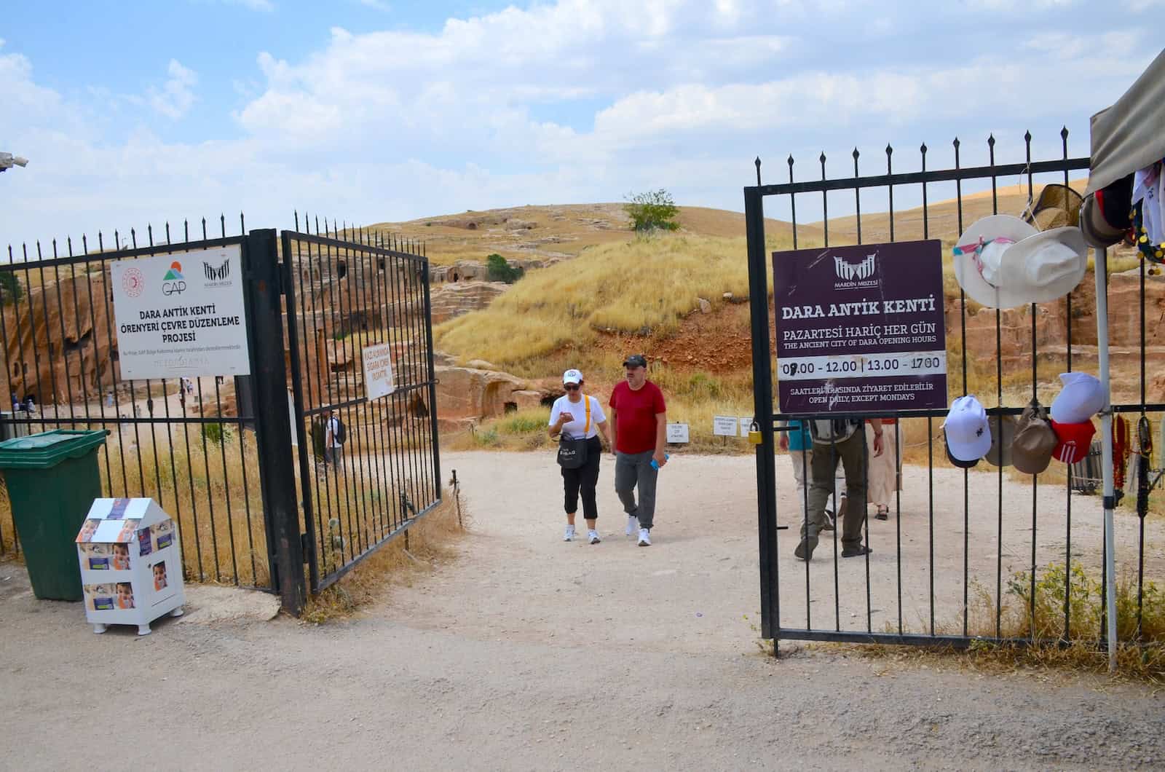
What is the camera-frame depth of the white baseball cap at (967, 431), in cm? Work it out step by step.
Edge pixels: (961, 396), (972, 466)
Actual size parallel to the image plane ≈ 33.6 cm
Apparent size = √((972 − 961)² + (466 − 396)²) = 71 px
Focal length ≈ 850 px
Distance from the camera = focal length × actual size / apparent size = 850 × 33.6 / 71 = 402.3 cm
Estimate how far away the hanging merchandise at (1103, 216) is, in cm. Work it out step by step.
Edge pixels: (1132, 176), (1093, 247)
Actual size parallel to the image plane ≈ 35.6 cm
Apparent size = √((1132 − 1093)² + (247 − 176)²) = 81 px
Distance from the camera = focal length × actual size / apparent size = 850 × 35.6 / 81 = 373.6 cm
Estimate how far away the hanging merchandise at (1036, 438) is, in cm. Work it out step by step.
Edge pixels: (1039, 404), (1024, 473)
Actual size parallel to the image plane ≈ 33.2 cm
Apparent size = √((1039 − 1024)² + (473 − 404)²) = 71 px
Distance from the camera = focal length × actual size / apparent size = 850 × 33.2 / 71 = 397.5 cm
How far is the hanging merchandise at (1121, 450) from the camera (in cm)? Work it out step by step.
Edge pixels: (1121, 416), (1120, 496)
Actual size parallel to the image plane ≈ 39.6 cm
Apparent size = √((1121 − 1120)² + (496 − 416)²) = 80 px
Distance from the camera = focal length × actual size / apparent size = 850 × 39.6 / 80 = 420.8 cm
